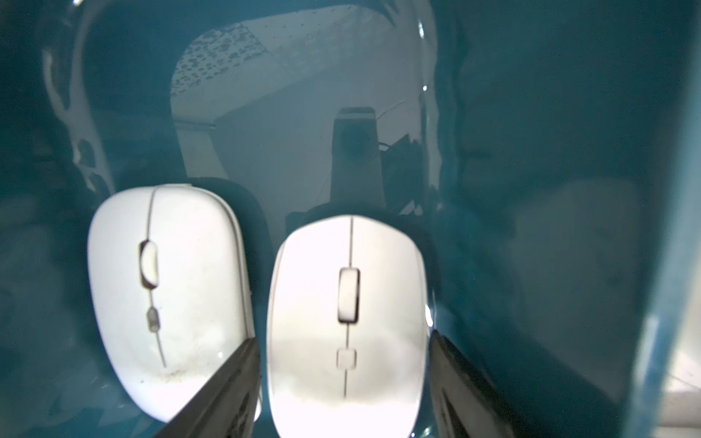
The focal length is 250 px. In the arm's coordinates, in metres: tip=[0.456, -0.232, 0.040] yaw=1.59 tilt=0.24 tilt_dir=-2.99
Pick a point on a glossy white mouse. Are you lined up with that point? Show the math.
Glossy white mouse: pixel (349, 246)
Spot straight below the gripper: (345, 352)
Gap right in the image ≈ 0.002 m
Gap up in the image ≈ 0.041 m
Image right, in the arm's axes = (cos(yaw), sin(yaw)) = (cos(1.59), sin(1.59)) = (-0.019, 1.000)
Image up, in the arm's axes = (-sin(yaw), cos(yaw)) = (-1.000, -0.019)
Move = gap right × image right + gap up × image up = 0.002 × (-0.019, 1.000) + 0.041 × (-1.000, -0.019) = (-0.041, 0.001) m
New position = tip + move = (0.456, -0.232) + (-0.041, 0.001) = (0.415, -0.231) m
Length of the move = √((-0.041)² + 0.001²) = 0.041 m
Lined up (within 0.02 m)? 0.041 ≥ 0.02, so no
